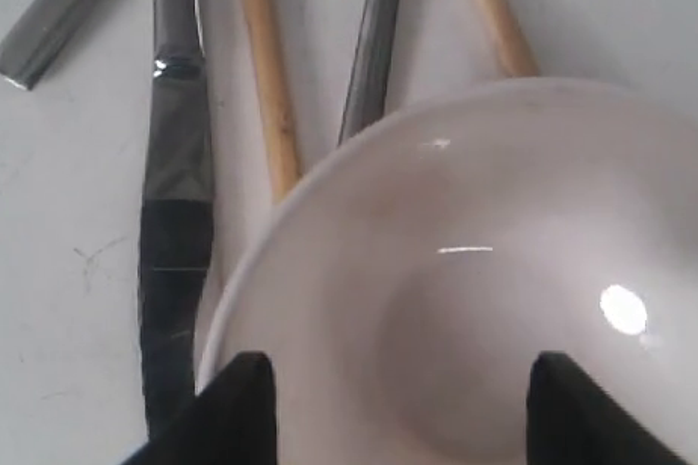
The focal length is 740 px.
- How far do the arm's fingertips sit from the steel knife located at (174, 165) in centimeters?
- The gap from the gripper tips to the steel knife located at (174, 165) is around 7.3 centimeters.
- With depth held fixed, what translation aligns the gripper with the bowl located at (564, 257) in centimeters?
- Aligning the claw with the bowl located at (564, 257) in the tool frame takes 3.7 centimeters right and 0.3 centimeters up.
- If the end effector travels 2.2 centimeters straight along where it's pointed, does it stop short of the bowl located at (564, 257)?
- Yep.
